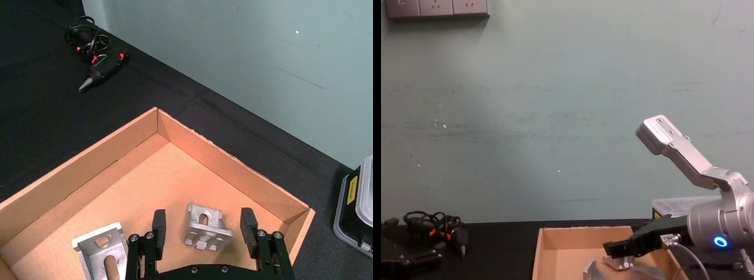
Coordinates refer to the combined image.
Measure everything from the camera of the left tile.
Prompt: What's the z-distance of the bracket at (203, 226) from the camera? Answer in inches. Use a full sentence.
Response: Along the camera's viewing axis, the bracket at (203, 226) is 7.1 in out.

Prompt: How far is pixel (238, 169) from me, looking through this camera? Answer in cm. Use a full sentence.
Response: In camera coordinates, pixel (238, 169) has a depth of 24.0 cm.

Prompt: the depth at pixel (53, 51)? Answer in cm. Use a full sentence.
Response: From the lens, pixel (53, 51) is about 40.9 cm away.

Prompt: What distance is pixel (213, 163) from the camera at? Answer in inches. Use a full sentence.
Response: In this image, the depth of pixel (213, 163) is roughly 10.3 in.

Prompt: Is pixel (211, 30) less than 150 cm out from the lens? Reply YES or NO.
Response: YES.

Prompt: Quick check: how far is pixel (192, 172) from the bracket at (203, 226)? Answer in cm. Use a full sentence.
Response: distance from pixel (192, 172) to the bracket at (203, 226) is roughly 9.0 cm

